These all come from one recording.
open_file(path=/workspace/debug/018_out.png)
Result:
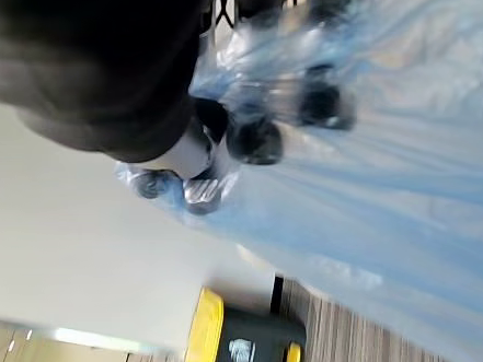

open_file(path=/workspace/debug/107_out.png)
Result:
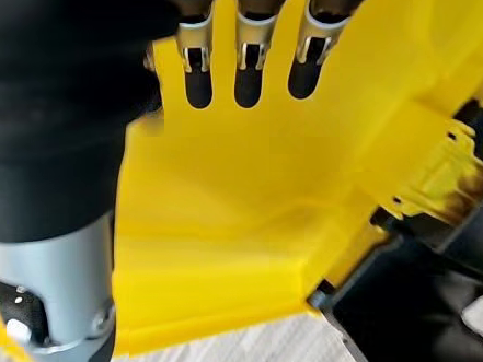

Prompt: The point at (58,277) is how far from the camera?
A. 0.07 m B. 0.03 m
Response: A.

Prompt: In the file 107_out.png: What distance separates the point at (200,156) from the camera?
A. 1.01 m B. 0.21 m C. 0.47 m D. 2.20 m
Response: B.

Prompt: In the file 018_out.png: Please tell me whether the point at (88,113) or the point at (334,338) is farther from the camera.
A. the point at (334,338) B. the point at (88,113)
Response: A.

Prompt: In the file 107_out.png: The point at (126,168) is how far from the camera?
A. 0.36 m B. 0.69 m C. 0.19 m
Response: C.

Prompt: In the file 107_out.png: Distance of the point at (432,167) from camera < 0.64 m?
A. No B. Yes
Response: B.

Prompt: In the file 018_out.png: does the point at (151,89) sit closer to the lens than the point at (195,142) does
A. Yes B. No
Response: A.

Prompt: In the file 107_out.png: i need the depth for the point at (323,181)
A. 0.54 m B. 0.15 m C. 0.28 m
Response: C.

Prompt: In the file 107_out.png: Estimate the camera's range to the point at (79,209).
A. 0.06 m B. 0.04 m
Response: A.

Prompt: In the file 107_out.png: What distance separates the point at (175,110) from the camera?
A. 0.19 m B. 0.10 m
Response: A.

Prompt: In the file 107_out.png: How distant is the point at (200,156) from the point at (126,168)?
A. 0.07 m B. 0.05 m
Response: B.

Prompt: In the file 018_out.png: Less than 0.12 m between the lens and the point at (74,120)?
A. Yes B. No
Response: A.

